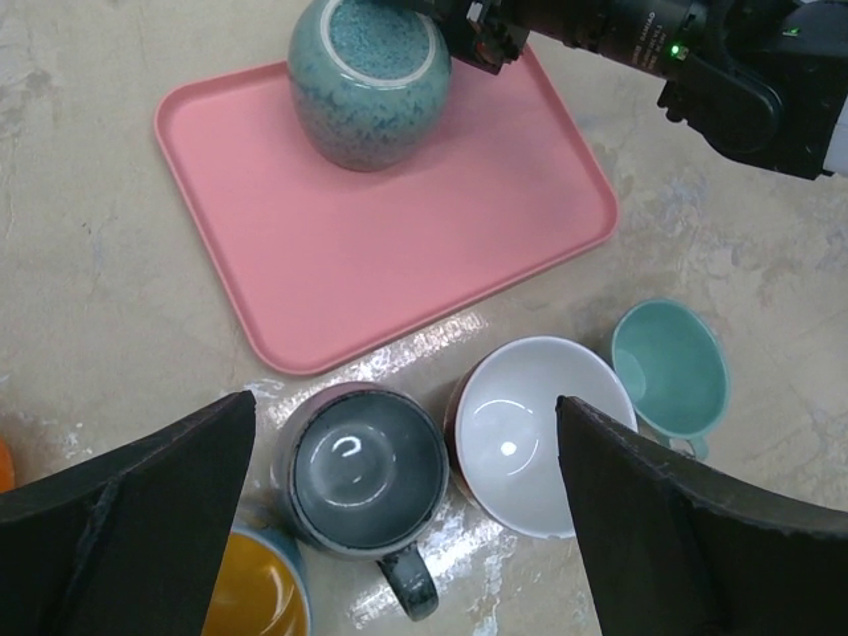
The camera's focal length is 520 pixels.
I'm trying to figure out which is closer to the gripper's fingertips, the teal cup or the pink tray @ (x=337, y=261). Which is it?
The pink tray.
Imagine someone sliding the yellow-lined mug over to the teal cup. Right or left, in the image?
Right.
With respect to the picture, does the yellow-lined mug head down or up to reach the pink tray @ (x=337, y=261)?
Up.
